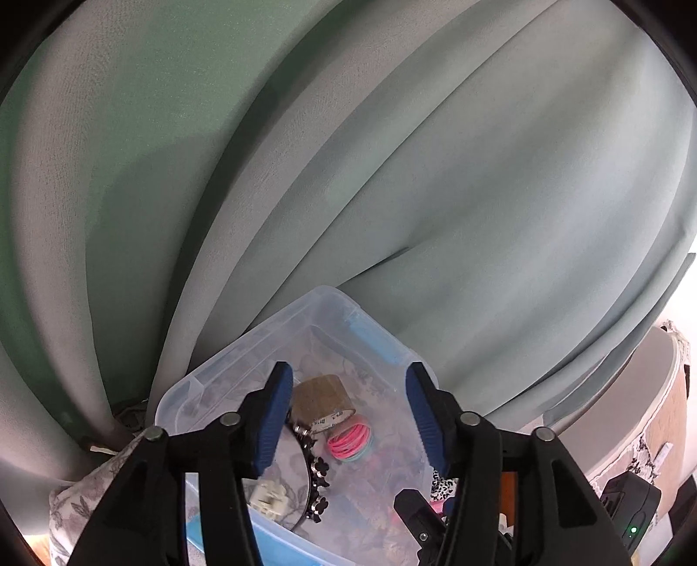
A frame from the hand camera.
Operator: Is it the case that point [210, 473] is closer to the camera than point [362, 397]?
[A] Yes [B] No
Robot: A
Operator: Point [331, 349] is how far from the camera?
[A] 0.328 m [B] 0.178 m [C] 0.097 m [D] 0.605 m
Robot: A
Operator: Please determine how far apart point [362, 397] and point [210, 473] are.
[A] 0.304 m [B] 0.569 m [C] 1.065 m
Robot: A
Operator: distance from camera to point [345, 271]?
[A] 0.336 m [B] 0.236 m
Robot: A
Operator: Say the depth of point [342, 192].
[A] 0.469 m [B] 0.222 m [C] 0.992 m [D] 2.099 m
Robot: B
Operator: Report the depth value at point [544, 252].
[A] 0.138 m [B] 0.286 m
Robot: B
